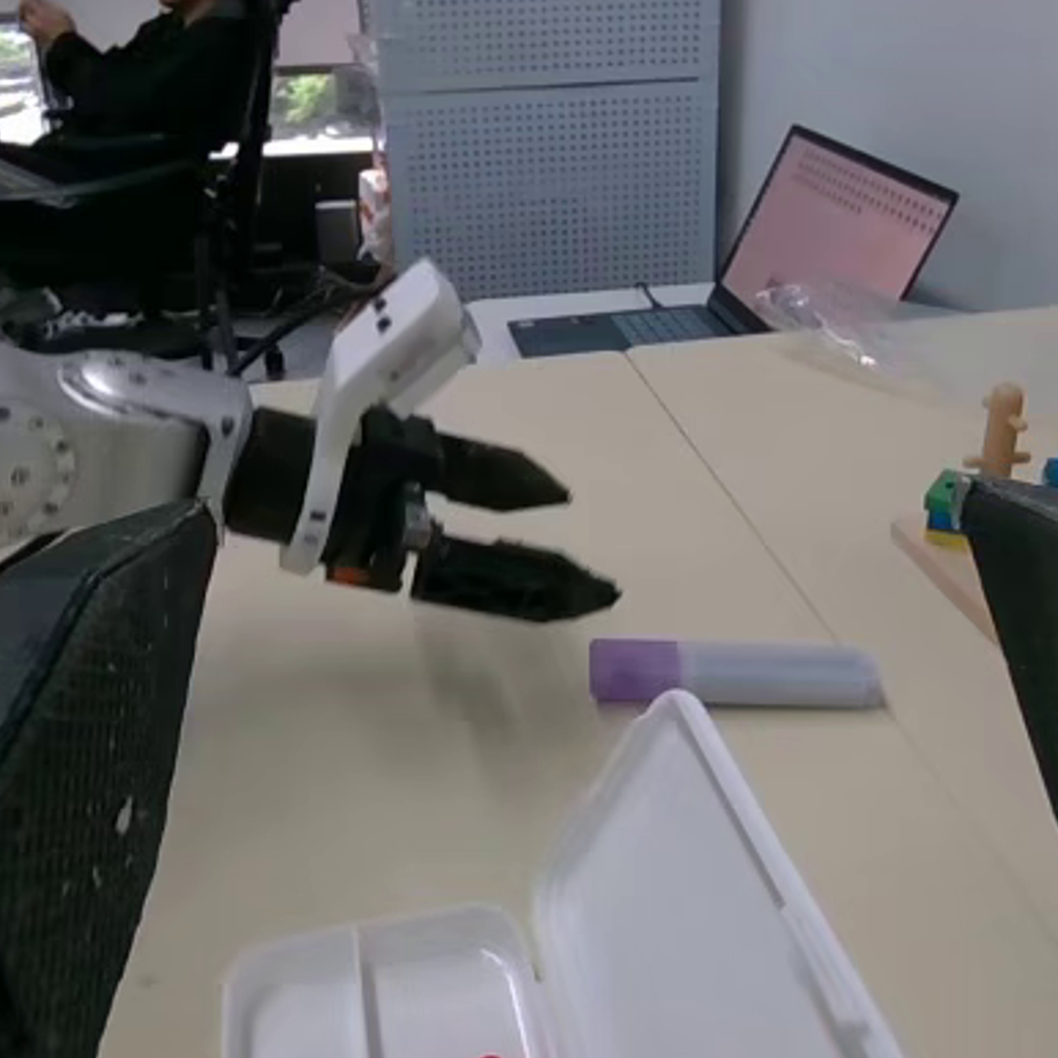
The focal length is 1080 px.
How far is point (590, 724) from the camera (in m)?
0.42
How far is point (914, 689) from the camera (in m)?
0.44
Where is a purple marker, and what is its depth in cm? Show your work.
Location: (626, 667)
Endpoints: (589, 669), (877, 679)
Apparent size = √((877 − 589)² + (679 − 669)²) = 288 px
Actual size ≈ 11.4 cm
Depth = focal length × actual size / apparent size = 1080 × 11.4 / 288 = 42.8 cm
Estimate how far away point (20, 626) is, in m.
0.07
